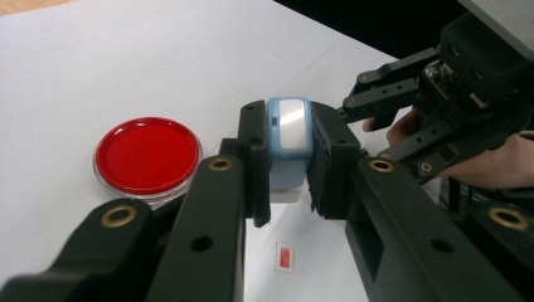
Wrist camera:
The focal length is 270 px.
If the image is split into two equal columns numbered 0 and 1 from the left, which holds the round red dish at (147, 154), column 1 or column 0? Column 0.
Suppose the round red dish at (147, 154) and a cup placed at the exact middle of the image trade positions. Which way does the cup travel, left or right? Left.
